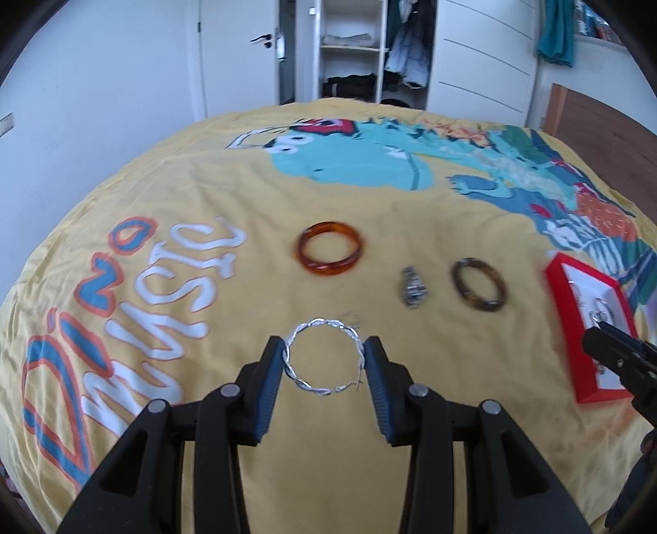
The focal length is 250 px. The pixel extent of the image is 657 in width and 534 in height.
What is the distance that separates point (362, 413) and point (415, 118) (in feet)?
3.394

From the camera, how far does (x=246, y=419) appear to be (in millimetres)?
68

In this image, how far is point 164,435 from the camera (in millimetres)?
52

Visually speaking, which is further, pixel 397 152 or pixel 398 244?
pixel 397 152

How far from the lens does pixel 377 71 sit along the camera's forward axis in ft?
3.616

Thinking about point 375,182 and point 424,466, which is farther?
point 375,182

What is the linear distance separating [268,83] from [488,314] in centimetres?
183.2

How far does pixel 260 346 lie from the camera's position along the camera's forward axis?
194 millimetres

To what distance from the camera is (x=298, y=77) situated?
4.833 feet

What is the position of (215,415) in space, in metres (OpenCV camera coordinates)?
(-0.033, 0.042, 0.063)

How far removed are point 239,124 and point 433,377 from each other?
878 millimetres

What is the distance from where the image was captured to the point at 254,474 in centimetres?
12.3

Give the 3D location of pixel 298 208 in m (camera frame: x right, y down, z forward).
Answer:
(-0.036, -0.091, 0.328)

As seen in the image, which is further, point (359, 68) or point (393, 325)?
point (359, 68)

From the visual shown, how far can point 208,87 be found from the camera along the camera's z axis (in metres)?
1.496

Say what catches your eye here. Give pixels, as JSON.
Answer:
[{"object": "red-rimmed white box", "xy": [563, 296]}, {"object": "open wardrobe", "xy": [353, 49]}, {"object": "dark brown bangle", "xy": [478, 284]}, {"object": "amber bangle", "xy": [329, 249]}]

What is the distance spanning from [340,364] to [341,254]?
0.126 meters

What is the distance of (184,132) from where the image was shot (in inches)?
28.66
